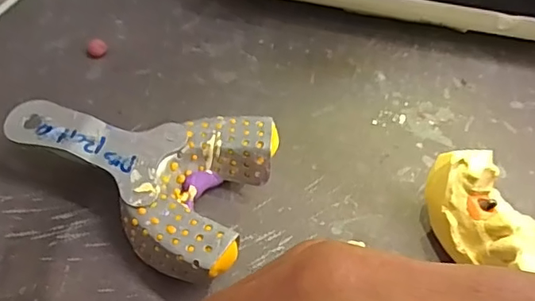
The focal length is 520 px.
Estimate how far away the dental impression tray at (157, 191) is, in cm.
19.7
